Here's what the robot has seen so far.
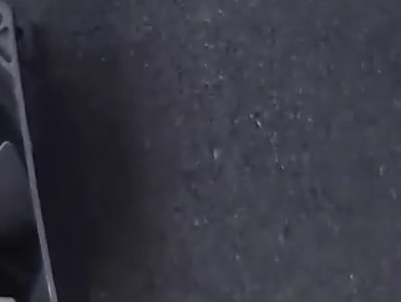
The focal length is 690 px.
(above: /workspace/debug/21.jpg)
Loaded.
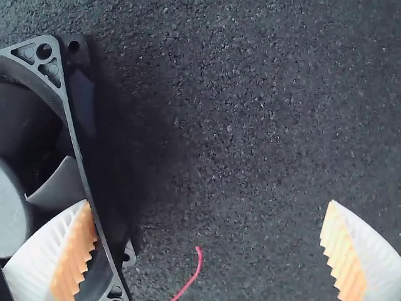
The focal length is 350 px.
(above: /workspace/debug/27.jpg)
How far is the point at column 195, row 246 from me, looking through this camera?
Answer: 13.7cm
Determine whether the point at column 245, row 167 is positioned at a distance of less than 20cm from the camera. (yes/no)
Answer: yes
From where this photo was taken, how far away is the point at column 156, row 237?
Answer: 13.4cm
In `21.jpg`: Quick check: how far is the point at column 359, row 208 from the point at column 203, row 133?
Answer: 4.9cm
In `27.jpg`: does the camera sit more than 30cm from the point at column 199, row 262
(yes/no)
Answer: no
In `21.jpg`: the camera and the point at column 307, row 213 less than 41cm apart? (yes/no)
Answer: yes
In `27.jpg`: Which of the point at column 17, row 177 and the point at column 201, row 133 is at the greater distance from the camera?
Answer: the point at column 201, row 133
